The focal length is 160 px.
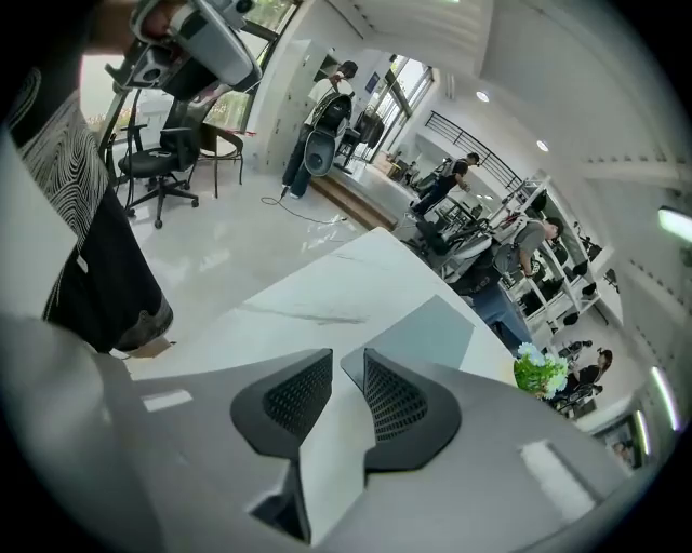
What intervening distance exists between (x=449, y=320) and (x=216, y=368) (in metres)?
0.283

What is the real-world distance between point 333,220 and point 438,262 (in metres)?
1.746

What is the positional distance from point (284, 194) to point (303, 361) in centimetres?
223.0

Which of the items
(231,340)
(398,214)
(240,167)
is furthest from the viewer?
(398,214)

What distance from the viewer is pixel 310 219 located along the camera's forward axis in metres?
1.799

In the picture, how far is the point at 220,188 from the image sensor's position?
144.0 centimetres

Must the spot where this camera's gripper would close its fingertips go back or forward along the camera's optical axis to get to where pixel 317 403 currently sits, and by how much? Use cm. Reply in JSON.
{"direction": "back", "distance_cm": 2.5}

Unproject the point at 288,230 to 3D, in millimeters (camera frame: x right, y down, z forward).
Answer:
(-576, -399, 1527)

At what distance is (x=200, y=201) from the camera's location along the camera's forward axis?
121.2 centimetres

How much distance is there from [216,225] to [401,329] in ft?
5.326

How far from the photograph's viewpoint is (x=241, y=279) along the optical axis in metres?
1.024

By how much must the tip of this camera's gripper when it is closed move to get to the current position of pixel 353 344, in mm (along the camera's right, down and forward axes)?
(15, 42, 96)

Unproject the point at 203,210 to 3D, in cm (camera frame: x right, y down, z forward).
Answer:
(-133.1, -56.9, 117.9)

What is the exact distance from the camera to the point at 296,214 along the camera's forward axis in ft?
5.742

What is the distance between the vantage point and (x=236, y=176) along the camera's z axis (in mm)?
1709

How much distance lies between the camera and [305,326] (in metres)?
0.189

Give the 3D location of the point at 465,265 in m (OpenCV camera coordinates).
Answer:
(1.500, -0.076, 1.805)

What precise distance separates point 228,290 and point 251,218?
31.40 inches

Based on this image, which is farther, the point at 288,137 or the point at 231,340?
the point at 288,137

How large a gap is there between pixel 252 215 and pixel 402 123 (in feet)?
21.539

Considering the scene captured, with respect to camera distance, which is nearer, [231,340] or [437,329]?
[231,340]

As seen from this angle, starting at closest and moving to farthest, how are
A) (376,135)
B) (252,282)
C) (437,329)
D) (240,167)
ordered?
1. (437,329)
2. (252,282)
3. (240,167)
4. (376,135)

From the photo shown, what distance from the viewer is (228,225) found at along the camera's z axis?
1.231 m

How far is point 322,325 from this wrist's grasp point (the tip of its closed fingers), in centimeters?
9.9

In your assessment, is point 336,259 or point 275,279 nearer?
point 336,259

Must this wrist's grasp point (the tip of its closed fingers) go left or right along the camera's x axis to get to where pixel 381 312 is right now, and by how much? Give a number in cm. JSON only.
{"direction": "right", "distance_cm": 6.4}

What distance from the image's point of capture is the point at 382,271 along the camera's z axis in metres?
0.344
